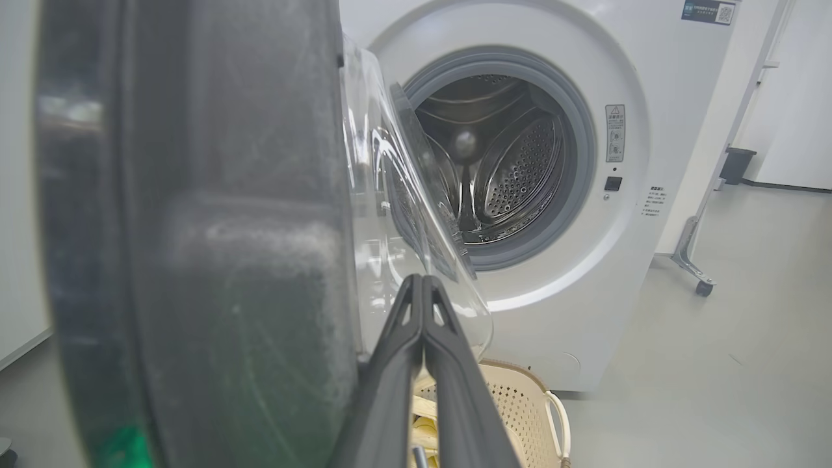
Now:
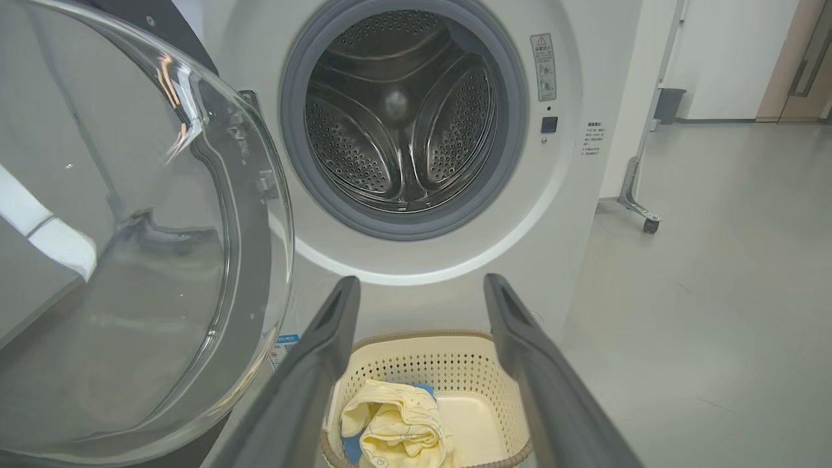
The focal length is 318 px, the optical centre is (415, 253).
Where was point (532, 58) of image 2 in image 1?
[605, 125]
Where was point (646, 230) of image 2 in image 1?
[698, 292]
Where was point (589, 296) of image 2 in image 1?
[630, 351]
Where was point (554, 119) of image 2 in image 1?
[618, 179]
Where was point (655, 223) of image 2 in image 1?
[709, 287]
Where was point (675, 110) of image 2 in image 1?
[743, 171]
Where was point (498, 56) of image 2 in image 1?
[574, 119]
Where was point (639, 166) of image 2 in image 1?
[698, 225]
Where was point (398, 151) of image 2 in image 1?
[460, 184]
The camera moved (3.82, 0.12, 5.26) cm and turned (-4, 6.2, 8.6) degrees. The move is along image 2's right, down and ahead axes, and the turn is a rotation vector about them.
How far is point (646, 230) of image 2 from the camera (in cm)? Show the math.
Same point in image 1: (698, 292)
Lens distortion: too large to triangulate
Depth ≈ 116.7 cm
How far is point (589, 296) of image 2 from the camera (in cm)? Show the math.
Same point in image 1: (630, 351)
Lens distortion: small
Corrected for the turn = (630, 351) rotated by (4, -6.2, -8.6) degrees = (590, 294)
Shift in y = 294 − 296 = -2 px, too small to triangulate
Depth ≈ 85.7 cm
